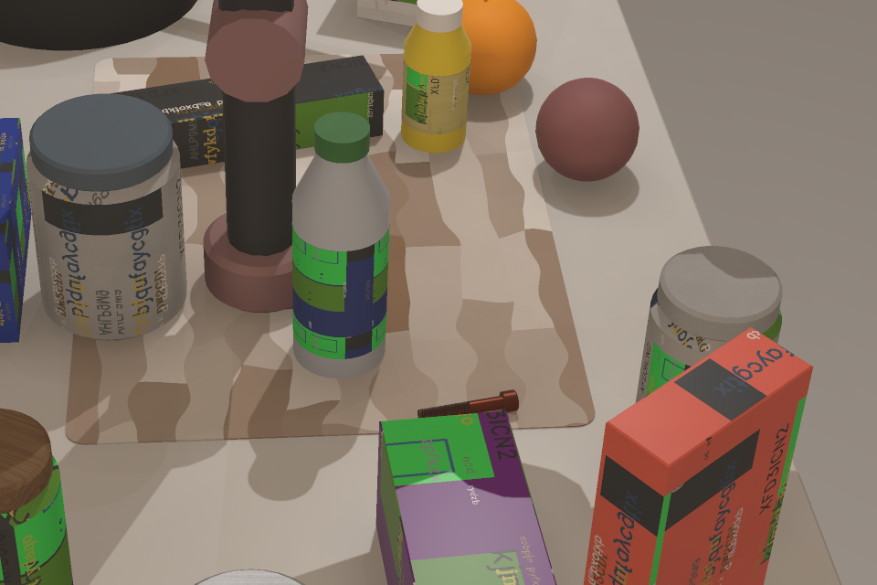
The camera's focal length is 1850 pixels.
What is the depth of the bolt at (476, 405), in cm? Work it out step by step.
Actual span ≈ 5.9 cm
Edge pixels: (417, 416), (518, 399)
Span in pixels = √((518 - 417)² + (416 - 399)²) = 102 px
Depth = focal length · actual span / span in pixels = 1850 · 5.9 / 102 = 107.0 cm
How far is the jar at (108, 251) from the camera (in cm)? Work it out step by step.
Actual span ≈ 14.1 cm
Edge pixels: (98, 95), (115, 339)
Span in pixels = √((115 - 98)² + (339 - 95)²) = 245 px
Depth = focal length · actual span / span in pixels = 1850 · 14.1 / 245 = 106.5 cm
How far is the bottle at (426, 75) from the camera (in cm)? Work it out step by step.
Actual span ≈ 4.3 cm
Edge pixels: (402, 74), (468, 77)
Span in pixels = √((468 - 402)² + (77 - 74)²) = 66 px
Depth = focal length · actual span / span in pixels = 1850 · 4.3 / 66 = 120.5 cm
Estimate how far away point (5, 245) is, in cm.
103.7
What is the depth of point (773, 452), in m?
0.844
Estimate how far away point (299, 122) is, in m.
1.233
